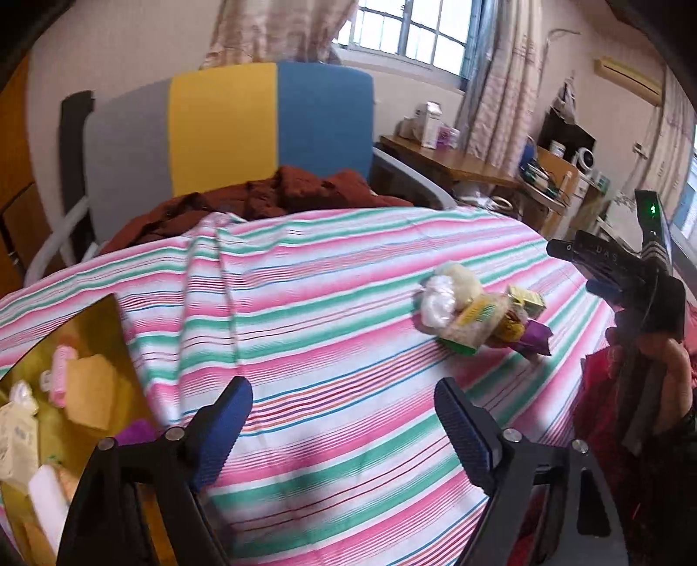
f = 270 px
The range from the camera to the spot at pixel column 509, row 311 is 28 centimetres.
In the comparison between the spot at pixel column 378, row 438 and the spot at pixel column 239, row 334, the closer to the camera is the spot at pixel column 378, row 438.
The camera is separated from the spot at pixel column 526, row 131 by 109 centimetres.
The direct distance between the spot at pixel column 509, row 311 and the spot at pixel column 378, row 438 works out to 22 centimetres.
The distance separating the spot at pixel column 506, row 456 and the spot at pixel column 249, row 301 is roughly 30 centimetres.
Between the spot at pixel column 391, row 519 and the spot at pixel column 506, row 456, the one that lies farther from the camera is the spot at pixel column 391, row 519.
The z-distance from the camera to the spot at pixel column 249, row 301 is 31 centimetres.
